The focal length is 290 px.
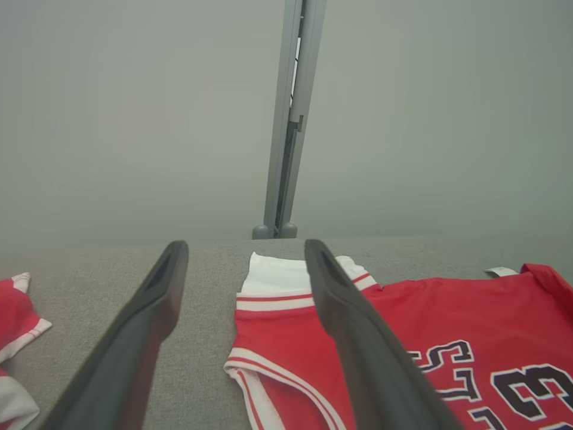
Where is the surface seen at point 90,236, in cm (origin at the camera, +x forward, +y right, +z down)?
(63.5, -46.1, 5.1)

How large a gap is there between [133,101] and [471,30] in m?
0.688

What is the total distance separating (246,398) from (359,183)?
2.024 feet

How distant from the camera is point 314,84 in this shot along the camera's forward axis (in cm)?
61.7

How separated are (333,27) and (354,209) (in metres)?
0.407

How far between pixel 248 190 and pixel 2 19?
0.536 metres

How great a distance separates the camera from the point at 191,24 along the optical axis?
508 mm

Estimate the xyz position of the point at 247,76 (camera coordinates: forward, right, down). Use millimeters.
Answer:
(569, -76, -267)

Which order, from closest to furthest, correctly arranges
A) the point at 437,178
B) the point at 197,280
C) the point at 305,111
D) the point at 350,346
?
the point at 350,346 < the point at 197,280 < the point at 305,111 < the point at 437,178

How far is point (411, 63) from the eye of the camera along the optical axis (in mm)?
639

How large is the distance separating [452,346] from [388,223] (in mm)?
570

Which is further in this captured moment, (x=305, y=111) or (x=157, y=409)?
(x=305, y=111)

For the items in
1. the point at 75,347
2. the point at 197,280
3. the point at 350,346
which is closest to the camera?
the point at 350,346

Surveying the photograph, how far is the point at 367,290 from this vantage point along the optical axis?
327 millimetres

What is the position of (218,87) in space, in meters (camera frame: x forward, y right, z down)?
(0.565, -0.132, -0.247)

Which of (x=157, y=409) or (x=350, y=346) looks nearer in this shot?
(x=350, y=346)

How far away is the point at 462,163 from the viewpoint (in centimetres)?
78.1

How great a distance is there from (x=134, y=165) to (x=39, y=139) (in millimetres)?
184

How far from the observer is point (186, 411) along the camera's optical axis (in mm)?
191

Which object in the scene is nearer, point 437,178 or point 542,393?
point 542,393

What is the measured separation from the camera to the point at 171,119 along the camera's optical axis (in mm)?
568

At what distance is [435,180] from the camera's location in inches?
30.99

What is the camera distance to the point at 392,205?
2.618 ft
